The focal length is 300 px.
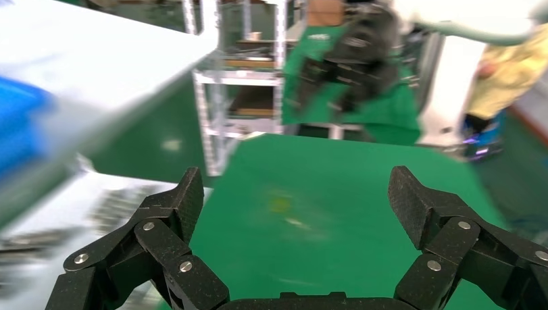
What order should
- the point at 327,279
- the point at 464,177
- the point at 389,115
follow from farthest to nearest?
the point at 389,115 > the point at 464,177 > the point at 327,279

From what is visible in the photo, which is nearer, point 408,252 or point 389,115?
point 408,252

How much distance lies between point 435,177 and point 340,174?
8.64 inches

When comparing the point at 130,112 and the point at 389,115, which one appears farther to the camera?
the point at 389,115

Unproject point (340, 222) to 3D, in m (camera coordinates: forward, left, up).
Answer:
(0.576, -0.130, -0.133)

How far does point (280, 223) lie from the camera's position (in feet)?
1.90

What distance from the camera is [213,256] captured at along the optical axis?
518 millimetres

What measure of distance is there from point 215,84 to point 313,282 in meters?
0.57

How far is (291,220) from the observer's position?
0.58 m

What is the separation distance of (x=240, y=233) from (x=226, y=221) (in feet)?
0.14

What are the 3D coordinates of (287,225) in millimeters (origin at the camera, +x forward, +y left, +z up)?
(573, -26, -139)

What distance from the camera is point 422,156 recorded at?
0.75 m

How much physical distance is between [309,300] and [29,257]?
32.43 inches

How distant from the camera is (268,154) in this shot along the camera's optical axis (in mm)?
784

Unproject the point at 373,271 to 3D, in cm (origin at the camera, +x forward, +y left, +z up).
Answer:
(48.4, -16.4, -19.3)

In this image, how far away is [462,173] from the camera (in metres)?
0.69

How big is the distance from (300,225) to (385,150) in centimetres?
35.5

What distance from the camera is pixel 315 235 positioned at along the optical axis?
1.812 feet

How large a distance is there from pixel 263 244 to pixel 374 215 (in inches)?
9.12

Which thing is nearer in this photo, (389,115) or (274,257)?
(274,257)

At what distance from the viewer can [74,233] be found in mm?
730

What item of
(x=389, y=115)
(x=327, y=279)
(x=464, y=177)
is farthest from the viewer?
(x=389, y=115)

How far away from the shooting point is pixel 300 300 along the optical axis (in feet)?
0.24
